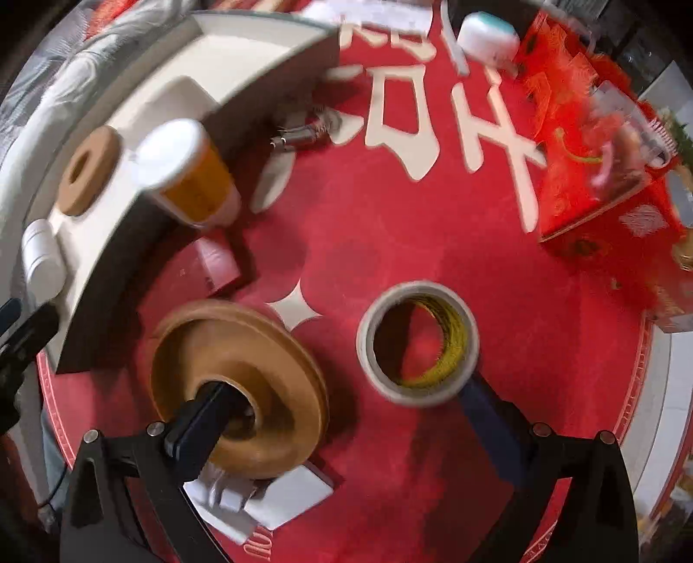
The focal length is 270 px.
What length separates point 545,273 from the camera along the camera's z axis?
0.130 m

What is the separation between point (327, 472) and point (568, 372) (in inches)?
6.09

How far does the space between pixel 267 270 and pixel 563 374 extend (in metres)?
0.183

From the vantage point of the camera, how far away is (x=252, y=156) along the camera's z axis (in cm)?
13.7

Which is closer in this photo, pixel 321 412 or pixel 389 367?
pixel 321 412

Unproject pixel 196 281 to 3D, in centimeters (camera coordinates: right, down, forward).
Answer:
(-7.5, -0.7, 11.6)

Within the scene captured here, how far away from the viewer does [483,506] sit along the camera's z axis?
10.8 cm

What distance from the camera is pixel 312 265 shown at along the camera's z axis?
128 mm

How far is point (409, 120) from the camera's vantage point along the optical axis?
0.144 meters

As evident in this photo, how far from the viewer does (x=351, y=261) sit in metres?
0.129

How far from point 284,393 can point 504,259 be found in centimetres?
13.1

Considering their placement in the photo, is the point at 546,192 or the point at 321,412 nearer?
the point at 321,412

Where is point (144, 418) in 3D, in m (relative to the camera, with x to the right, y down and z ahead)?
(-0.123, 0.073, 0.113)

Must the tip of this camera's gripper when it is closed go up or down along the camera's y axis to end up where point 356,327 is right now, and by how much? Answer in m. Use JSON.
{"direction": "up", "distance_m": 0.022}

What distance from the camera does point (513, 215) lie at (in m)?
0.135

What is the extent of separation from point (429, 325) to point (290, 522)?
134 millimetres

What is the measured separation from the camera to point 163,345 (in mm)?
90

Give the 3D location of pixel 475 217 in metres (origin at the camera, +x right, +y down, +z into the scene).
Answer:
(0.071, -0.045, 0.134)

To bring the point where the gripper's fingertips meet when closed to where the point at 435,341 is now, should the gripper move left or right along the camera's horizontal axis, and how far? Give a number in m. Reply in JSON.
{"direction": "right", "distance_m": 0.040}

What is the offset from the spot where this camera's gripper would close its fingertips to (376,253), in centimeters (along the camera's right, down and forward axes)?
(1.2, -5.8, 0.0)

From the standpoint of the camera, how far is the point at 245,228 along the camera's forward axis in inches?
5.13

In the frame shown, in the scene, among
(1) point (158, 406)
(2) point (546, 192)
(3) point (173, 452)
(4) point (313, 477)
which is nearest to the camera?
(3) point (173, 452)

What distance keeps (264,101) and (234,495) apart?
0.213 meters

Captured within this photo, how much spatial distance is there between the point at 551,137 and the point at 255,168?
0.675ft

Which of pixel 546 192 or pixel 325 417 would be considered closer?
pixel 325 417

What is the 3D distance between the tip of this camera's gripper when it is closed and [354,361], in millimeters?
10

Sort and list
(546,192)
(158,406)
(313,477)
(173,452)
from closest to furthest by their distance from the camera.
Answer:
(173,452) < (158,406) < (313,477) < (546,192)
